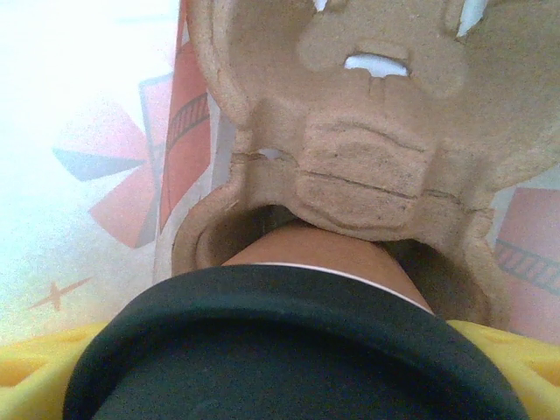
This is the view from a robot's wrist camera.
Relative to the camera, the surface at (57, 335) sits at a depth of 79 millimeters.
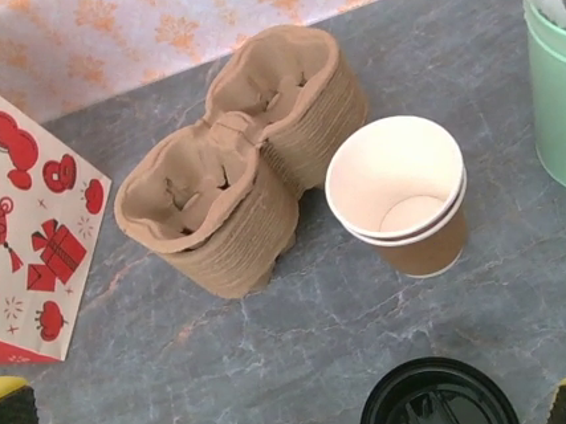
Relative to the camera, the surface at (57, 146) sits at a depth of 541 millimeters.
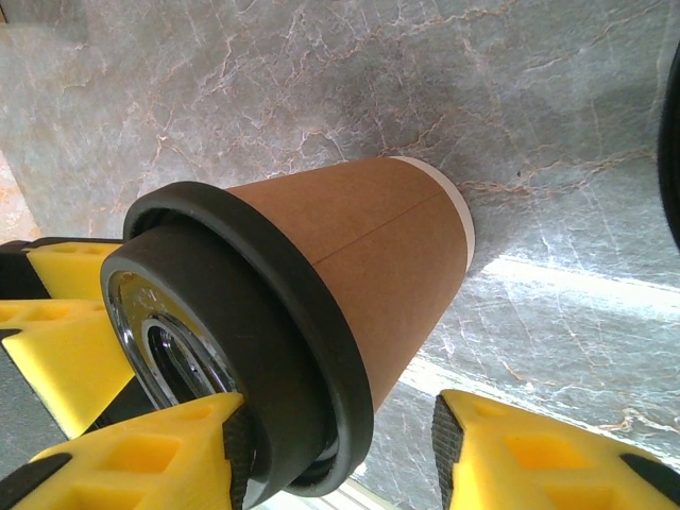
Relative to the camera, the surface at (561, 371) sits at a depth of 154 millimeters.
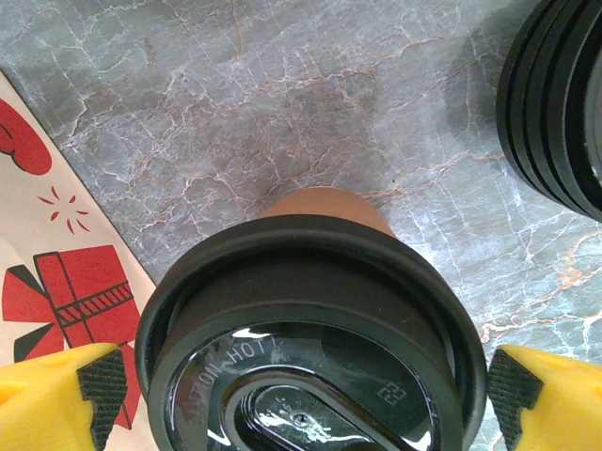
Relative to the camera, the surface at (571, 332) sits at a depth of 184 millimeters.
